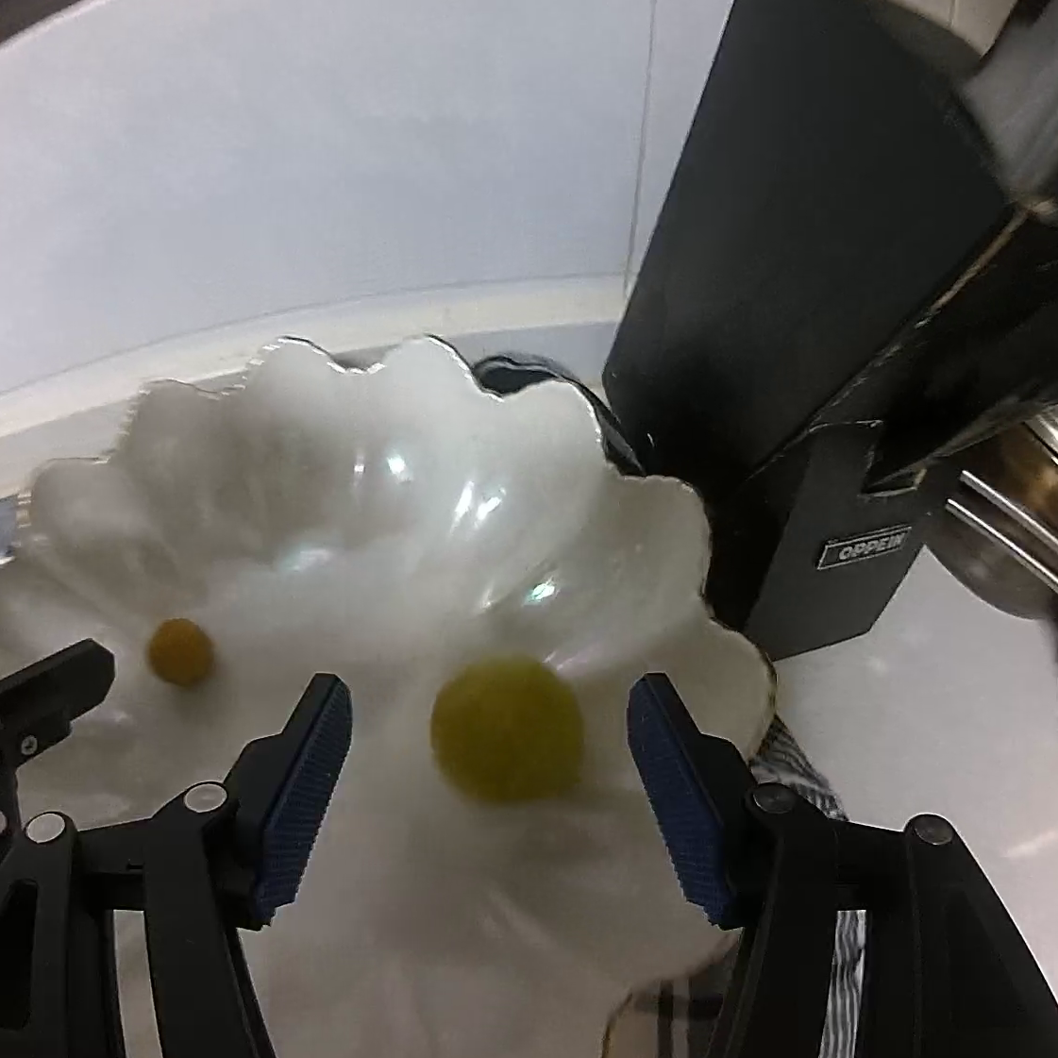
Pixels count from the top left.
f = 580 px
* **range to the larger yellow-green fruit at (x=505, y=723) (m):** 0.154
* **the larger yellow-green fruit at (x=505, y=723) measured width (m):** 0.045
